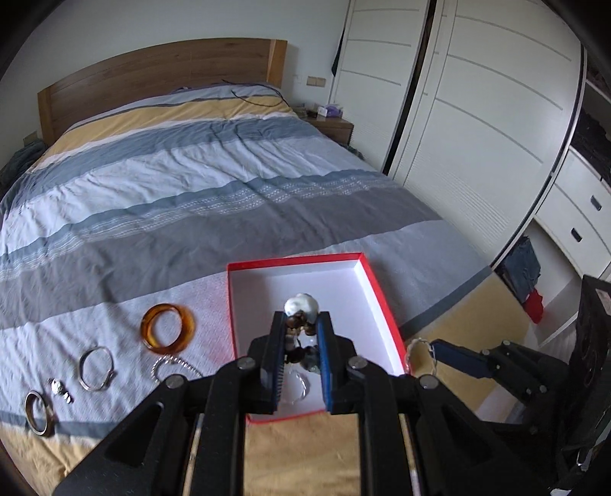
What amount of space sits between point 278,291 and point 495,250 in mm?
1142

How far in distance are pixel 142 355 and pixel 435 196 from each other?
4.633ft

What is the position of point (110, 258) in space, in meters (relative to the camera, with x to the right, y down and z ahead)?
(-0.341, 0.002, 0.316)

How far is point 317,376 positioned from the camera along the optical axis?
10.37 inches

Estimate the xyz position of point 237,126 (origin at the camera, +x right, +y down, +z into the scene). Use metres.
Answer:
(-0.278, -0.562, 0.870)

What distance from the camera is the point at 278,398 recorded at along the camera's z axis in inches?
2.85

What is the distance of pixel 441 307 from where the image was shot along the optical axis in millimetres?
350

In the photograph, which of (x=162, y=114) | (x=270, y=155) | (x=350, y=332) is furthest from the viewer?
(x=162, y=114)

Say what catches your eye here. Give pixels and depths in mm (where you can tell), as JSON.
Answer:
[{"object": "brown bangle", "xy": [29, 412]}, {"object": "red box", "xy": [294, 260], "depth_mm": 330}, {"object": "dark beaded bracelet", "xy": [301, 305]}, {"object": "amber bangle", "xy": [147, 332]}, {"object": "silver bangle", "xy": [82, 363]}, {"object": "charm", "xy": [59, 389]}]

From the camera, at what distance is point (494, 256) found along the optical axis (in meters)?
0.892

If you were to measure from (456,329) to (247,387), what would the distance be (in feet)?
1.266

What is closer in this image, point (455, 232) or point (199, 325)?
point (199, 325)

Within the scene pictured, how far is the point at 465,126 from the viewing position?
2.716 ft

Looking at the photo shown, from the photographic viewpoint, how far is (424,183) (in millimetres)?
1192

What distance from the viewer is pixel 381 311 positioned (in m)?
0.315

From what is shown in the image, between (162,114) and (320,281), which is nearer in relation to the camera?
(320,281)

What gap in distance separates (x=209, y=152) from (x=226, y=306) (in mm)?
555

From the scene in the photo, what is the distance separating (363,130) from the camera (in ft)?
4.879
